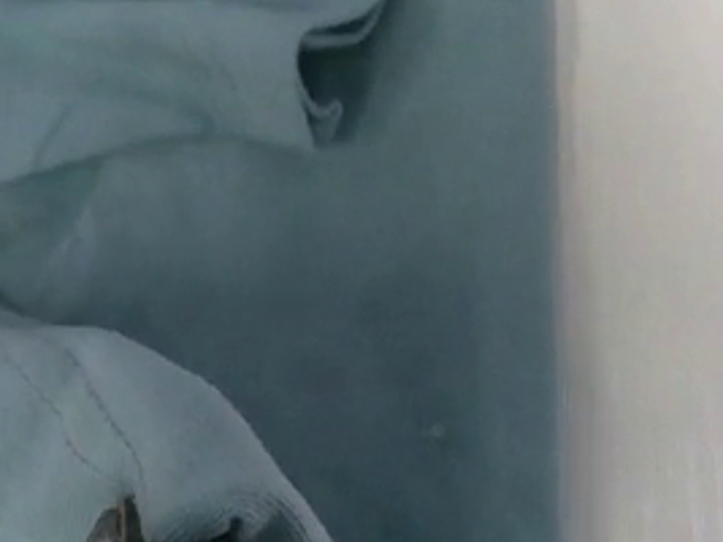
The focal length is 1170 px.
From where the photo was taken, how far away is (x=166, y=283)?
0.762 feet

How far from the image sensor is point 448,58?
22.0 centimetres

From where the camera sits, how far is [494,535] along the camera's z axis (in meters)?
0.21

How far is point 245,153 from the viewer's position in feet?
0.75

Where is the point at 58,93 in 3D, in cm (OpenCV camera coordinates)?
(-6.2, -3.6, 23.5)

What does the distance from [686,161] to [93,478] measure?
0.11 m

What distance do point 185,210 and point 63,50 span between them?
0.04m

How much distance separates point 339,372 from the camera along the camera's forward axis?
221mm

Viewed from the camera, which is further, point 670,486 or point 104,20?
point 104,20

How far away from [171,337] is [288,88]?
0.176 ft

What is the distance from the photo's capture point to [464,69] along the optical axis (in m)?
0.22

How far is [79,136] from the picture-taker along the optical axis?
23.5 centimetres

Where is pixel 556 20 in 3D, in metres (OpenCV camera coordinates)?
(0.033, -0.043, 0.214)

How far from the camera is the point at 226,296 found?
229 millimetres

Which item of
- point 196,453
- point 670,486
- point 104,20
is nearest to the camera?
point 196,453

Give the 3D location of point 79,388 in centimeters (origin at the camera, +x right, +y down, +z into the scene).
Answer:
(-4.0, 1.7, 16.1)

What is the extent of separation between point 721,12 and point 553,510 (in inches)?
3.44

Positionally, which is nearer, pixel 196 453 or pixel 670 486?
pixel 196 453

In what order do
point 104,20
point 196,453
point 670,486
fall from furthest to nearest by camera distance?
point 104,20 → point 670,486 → point 196,453

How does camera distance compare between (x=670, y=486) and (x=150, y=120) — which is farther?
(x=150, y=120)

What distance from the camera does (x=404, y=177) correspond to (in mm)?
221

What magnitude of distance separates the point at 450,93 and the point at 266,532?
10.0 cm

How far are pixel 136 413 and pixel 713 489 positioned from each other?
0.10 m
